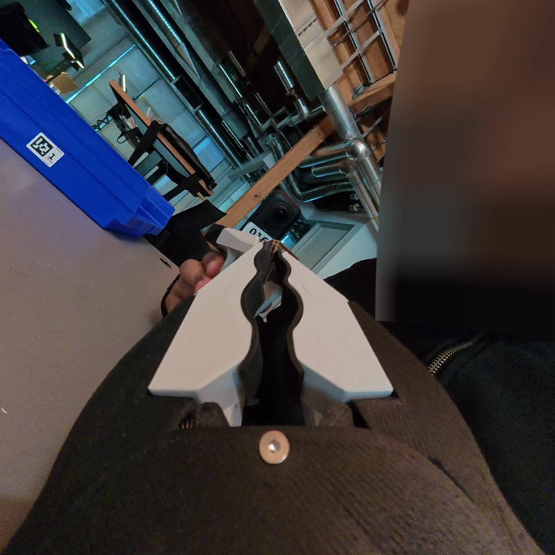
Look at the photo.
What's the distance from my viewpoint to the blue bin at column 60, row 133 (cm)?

Around 37.2 cm.

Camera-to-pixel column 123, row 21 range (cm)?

It's 486.8 cm away.

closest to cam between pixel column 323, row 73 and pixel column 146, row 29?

Pixel column 323, row 73 is closer.

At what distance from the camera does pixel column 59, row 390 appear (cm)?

Looks like 12.7 cm.

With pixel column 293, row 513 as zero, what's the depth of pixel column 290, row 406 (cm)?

It's 19.5 cm deeper.

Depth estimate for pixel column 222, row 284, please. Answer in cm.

10.3 cm from the camera.

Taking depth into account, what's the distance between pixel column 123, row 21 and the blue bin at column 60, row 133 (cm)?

It's about 706.8 cm.

